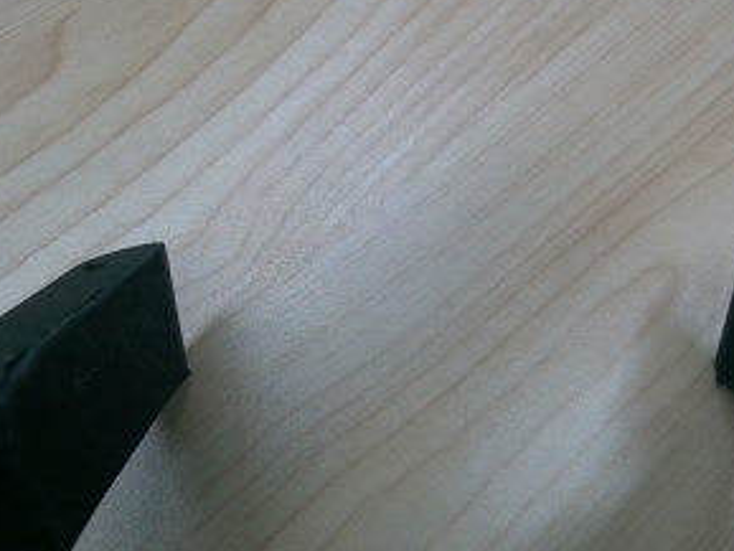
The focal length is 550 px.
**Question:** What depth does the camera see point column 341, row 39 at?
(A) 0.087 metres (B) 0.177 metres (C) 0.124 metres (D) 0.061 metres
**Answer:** (C)

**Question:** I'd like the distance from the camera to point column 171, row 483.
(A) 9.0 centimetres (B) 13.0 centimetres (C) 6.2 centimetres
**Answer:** (A)

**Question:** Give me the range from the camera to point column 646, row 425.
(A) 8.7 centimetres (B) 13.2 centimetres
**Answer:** (A)

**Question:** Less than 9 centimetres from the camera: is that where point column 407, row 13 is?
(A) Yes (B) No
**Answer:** (B)

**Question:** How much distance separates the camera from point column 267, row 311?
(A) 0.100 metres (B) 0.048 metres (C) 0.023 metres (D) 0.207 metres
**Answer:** (A)

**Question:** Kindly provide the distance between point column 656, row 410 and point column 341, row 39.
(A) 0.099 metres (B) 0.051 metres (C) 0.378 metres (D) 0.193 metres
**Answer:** (A)

